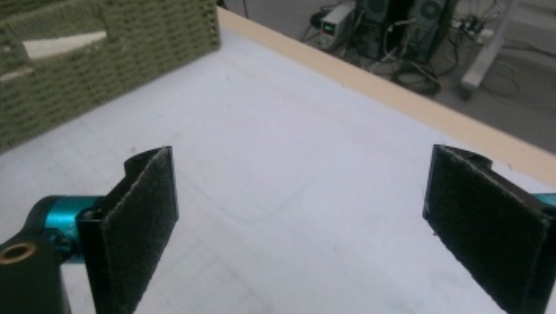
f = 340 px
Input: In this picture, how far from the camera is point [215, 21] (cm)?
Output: 46.3
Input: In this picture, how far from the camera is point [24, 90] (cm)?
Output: 33.4
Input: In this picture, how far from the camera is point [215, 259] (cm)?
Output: 27.1
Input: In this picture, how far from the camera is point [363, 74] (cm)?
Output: 48.3
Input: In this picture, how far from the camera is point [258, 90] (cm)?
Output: 42.7
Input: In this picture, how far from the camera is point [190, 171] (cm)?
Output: 33.4
